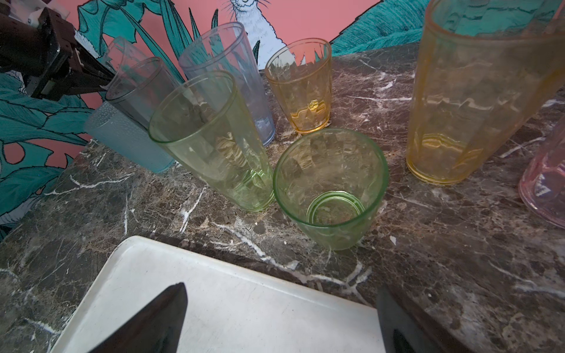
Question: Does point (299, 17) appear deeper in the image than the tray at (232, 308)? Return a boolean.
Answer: true

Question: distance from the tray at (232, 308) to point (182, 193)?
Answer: 19.0 cm

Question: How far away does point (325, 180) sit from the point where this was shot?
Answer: 21.8 cm

